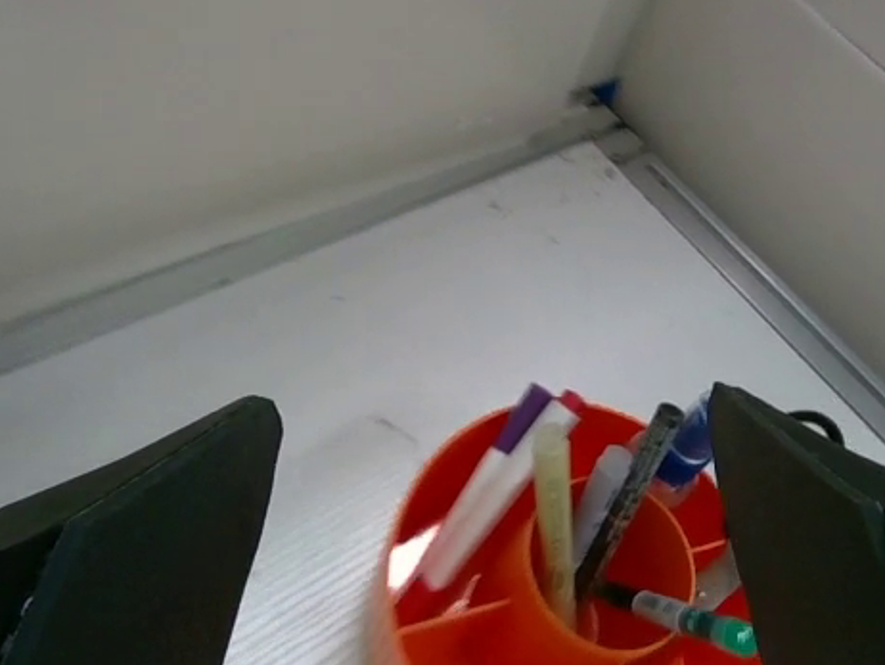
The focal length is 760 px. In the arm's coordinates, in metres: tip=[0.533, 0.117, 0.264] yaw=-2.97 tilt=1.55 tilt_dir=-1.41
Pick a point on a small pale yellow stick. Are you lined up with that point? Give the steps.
Small pale yellow stick: at (550, 447)
Spot straight below the gripper: (406, 626)
Error right in the image ≈ 0.038 m
Error up in the image ≈ 0.044 m
Image right, in the arm's axes = (cos(yaw), sin(yaw)) = (cos(-2.97), sin(-2.97)) = (-0.985, -0.171)
Image up, in the arm's axes = (-sin(yaw), cos(yaw)) = (0.171, -0.985)
Move = error right × image right + error up × image up = 0.038 × (-0.985, -0.171) + 0.044 × (0.171, -0.985) = (-0.030, -0.050) m
New position = tip + move = (0.533, 0.117) + (-0.030, -0.050) = (0.503, 0.067) m
Distance to move = √((-0.030)² + (-0.050)²) = 0.058 m
Lined up (within 0.02 m)? 0.058 ≥ 0.02, so no
